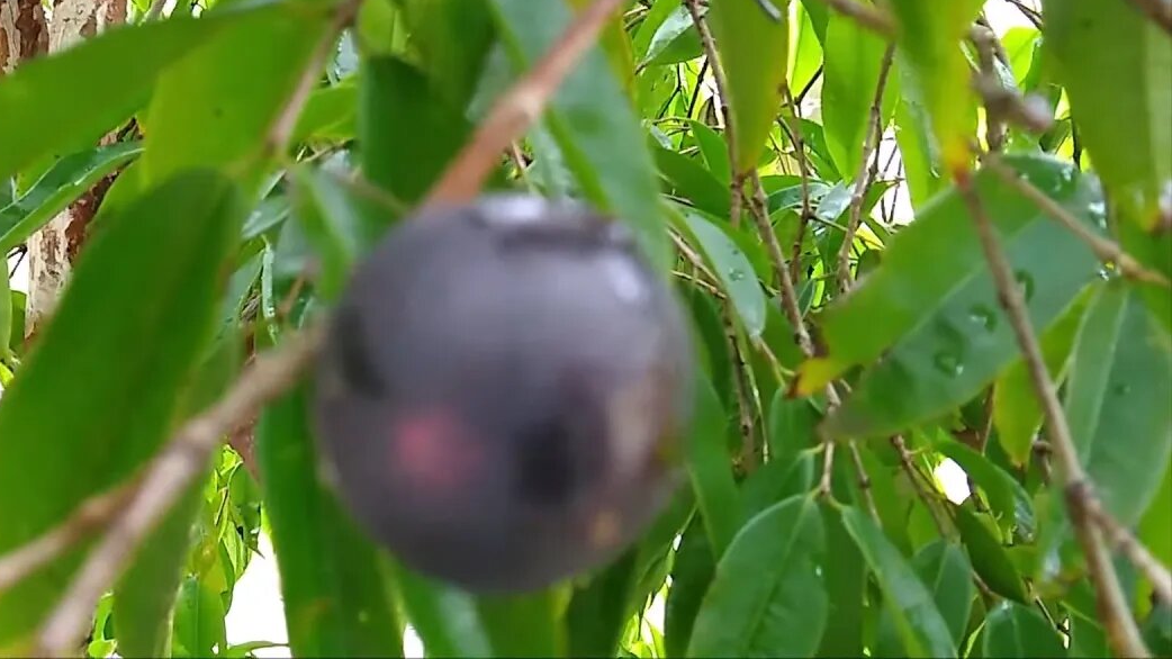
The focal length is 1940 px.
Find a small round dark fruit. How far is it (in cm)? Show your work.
Position in the image: (503, 391)
Edges: (466, 587), (540, 198)
Size in the image = √((540 − 466)² + (587 − 198)²) = 396 px
Physical size ≈ 2.6 cm
Depth = focal length × physical size / size in the image = 1940 × 2.6 / 396 = 12.7 cm
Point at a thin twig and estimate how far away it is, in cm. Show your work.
Position in the image: (170, 485)
Edges: (38, 649), (314, 324)
Size in the image = √((314 − 38)² + (649 − 324)²) = 426 px
Physical size ≈ 2.6 cm
Depth = focal length × physical size / size in the image = 1940 × 2.6 / 426 = 11.8 cm
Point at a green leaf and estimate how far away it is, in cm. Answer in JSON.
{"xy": [96, 382], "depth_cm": 17.3}
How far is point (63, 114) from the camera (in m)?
0.179
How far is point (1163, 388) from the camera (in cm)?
21.6
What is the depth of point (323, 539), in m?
0.190
